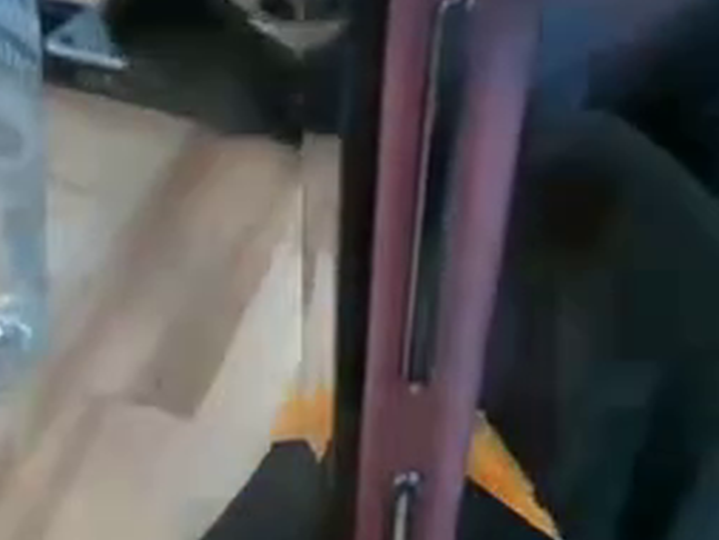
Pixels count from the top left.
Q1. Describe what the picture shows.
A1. A blurry close-up shows a long reddish-purple object with slots running along it, in front of dark shapes, bits of orange and a light wood-look surface.

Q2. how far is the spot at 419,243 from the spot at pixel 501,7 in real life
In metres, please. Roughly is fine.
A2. approximately 0.02 metres

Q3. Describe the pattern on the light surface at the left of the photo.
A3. It has a wood-look pattern of planks in lighter and darker shades of tan.

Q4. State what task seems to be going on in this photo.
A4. It isn't clear what task is going on, though a long reddish-purple object is held up close to the camera.

